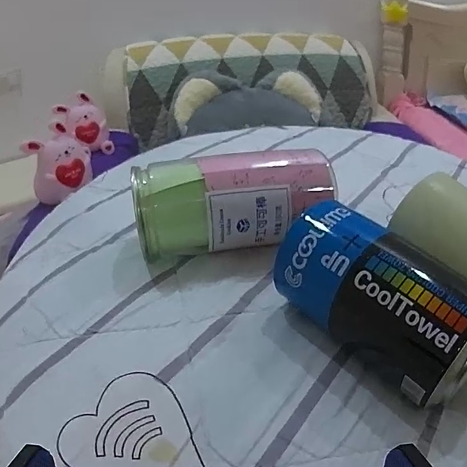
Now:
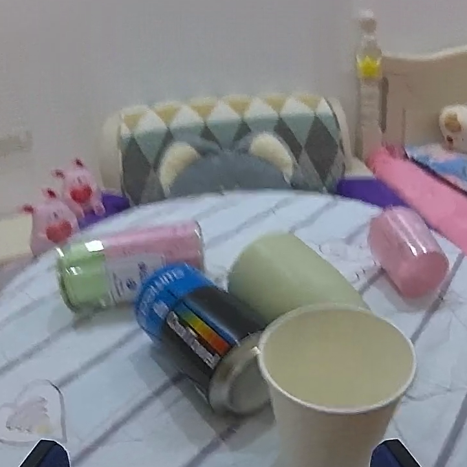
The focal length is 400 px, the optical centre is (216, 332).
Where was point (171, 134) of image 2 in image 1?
[185, 68]
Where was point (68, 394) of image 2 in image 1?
[185, 392]
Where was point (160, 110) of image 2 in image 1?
[170, 44]
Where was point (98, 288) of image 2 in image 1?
[195, 230]
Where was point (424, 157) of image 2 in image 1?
[449, 107]
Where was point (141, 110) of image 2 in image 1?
[148, 45]
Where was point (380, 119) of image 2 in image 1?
[402, 66]
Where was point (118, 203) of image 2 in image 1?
[127, 142]
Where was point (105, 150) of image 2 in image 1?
[109, 86]
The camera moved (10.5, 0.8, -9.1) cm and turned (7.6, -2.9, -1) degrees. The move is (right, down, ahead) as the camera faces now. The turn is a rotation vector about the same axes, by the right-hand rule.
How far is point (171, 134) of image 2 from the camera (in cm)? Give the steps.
Match in image 1: (185, 68)
Lens distortion: too large to triangulate
Depth ≈ 105.2 cm
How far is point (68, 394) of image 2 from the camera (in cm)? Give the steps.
Match in image 1: (185, 392)
Lens distortion: too large to triangulate
Depth ≈ 28.3 cm
